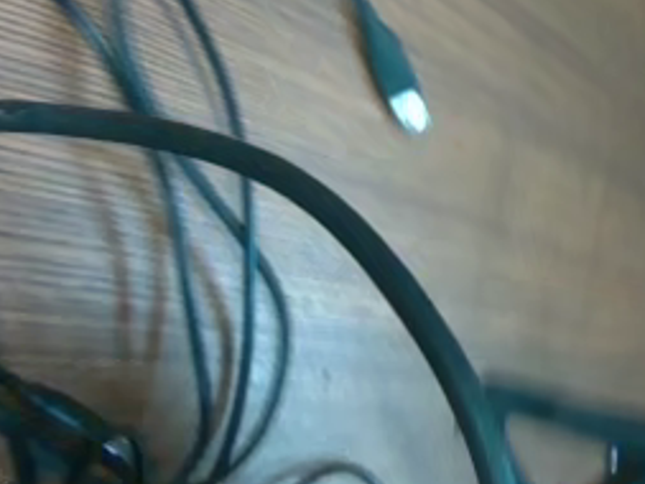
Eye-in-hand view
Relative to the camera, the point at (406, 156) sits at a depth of 13.2 in.
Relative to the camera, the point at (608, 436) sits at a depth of 9.0 in.
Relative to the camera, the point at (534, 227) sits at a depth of 15.9 in.
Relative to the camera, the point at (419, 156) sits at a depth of 13.4 in.
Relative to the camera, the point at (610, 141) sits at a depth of 18.0 in.
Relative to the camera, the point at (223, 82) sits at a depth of 10.8 in.
